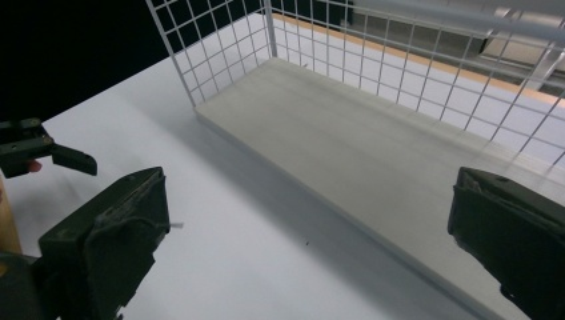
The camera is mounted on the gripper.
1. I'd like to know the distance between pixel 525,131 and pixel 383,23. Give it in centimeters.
About 165.7 cm, straight-line.
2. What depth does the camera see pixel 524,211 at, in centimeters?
Somewhere near 6.5 cm.
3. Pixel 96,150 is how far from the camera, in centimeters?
The depth is 38.0 cm.
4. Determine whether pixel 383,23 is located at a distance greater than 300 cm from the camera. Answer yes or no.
No
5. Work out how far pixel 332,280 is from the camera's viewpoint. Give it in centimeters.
Close to 23.2 cm.
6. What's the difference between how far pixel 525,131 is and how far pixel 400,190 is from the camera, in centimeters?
4.3 cm farther.
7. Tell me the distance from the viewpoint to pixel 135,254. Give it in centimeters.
Approximately 7.2 cm.
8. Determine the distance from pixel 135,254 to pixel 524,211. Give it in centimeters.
Just about 9.3 cm.
